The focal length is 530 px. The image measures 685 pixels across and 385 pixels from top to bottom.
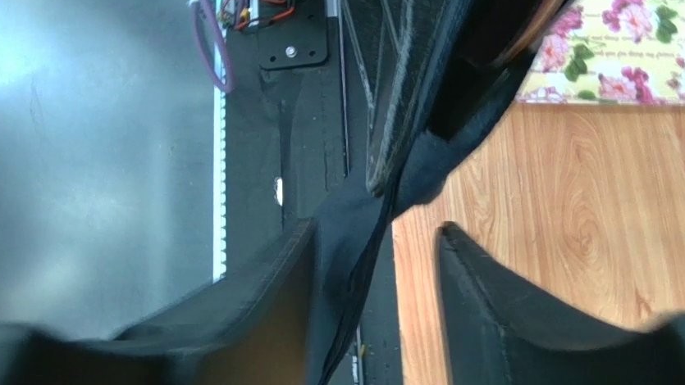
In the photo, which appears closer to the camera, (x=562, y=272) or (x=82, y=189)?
(x=562, y=272)

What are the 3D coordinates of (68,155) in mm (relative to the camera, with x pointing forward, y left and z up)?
(564, 282, 40)

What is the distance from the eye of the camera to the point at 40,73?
0.594 meters

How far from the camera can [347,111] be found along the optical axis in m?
0.509

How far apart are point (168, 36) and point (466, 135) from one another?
50.7 cm

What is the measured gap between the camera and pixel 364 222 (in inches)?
6.13

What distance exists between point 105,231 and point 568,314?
1.735ft

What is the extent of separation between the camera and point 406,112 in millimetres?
135

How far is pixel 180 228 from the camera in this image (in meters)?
0.520

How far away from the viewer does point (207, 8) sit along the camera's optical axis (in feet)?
1.809

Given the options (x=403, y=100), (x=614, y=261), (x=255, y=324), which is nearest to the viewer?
(x=255, y=324)

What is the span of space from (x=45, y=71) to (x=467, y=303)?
2.063ft

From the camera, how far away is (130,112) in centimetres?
55.8

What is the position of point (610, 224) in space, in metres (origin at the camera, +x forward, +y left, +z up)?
(0.441, -0.232, -0.028)

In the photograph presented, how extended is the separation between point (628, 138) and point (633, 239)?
0.294 feet

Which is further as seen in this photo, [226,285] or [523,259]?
[523,259]

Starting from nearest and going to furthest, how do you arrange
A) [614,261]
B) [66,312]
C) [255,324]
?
[255,324]
[614,261]
[66,312]

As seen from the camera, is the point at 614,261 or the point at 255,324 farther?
the point at 614,261

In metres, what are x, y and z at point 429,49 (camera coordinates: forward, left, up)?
(0.128, -0.022, 0.035)

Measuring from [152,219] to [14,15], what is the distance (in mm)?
312

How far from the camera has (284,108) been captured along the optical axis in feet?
1.706

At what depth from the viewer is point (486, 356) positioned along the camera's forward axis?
0.242 ft

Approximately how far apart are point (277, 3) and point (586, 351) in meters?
0.540
